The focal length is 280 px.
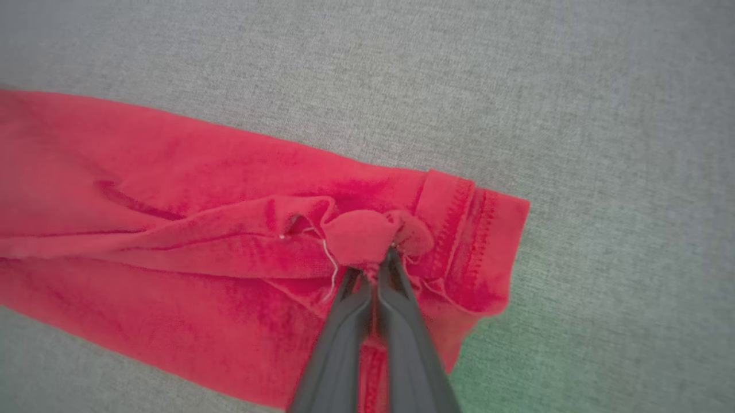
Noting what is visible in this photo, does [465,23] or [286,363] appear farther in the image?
[465,23]

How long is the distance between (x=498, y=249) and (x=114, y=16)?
269 millimetres

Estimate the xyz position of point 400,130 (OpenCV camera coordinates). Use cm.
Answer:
(1.6, -3.5, 13.2)

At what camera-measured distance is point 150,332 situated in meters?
0.121

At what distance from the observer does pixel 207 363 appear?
0.381 ft

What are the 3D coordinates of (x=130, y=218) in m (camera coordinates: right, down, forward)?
(-0.105, 0.005, 0.123)

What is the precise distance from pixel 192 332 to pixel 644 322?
181 millimetres

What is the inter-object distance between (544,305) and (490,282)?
0.030 metres

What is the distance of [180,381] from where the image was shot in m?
0.124

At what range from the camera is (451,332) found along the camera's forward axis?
0.100 m

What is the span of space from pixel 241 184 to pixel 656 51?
21.3cm

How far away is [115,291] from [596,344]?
20.4cm

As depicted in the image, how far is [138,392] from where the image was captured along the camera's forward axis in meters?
0.127

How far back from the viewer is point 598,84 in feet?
0.427

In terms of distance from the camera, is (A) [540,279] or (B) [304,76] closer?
(A) [540,279]

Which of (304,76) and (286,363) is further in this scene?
(304,76)

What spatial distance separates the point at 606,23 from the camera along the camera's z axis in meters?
0.140

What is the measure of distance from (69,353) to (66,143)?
109 millimetres

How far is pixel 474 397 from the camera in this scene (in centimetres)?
10.6

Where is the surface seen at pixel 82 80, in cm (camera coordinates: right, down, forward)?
(-17.5, -7.8, 16.5)

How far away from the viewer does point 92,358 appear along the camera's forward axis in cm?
13.4
